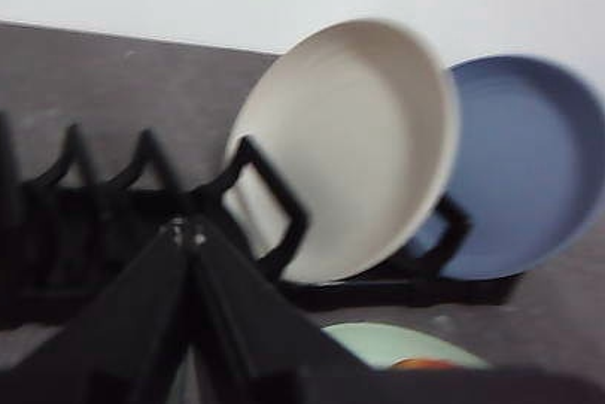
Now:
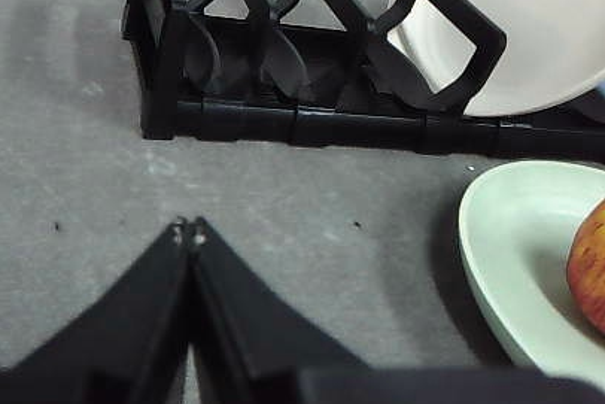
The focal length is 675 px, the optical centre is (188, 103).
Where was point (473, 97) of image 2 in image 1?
[284, 266]
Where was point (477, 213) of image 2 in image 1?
hidden
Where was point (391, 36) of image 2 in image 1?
[227, 192]
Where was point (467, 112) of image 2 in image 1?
[281, 279]
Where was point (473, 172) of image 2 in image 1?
hidden
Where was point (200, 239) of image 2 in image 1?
on the gripper
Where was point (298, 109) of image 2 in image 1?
hidden
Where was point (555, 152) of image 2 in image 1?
[363, 299]
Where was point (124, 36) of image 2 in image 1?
out of view
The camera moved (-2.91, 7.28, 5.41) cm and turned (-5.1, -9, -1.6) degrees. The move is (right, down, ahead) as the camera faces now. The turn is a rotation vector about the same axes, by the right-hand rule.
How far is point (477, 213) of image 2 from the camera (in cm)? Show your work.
In image 1: hidden, so can't triangulate
Depth: about 33.0 cm
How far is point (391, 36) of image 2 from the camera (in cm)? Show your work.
In image 1: (227, 192)
Lens distortion: small
Without the rotation = (227, 192) rotated by (5.1, 9, 1.6) degrees = (333, 135)
Shift in y = 135 - 36 = 99 px
Pixels from centre = 135 - 103 = 32 px
Depth = (focal length * move down - pixels from centre * move ahead) / shift = (675 * 7.28 - 32 * 5.41) / 99 = (4914 - 173.12) / 99 = 4740.88 / 99 = 47.9 cm
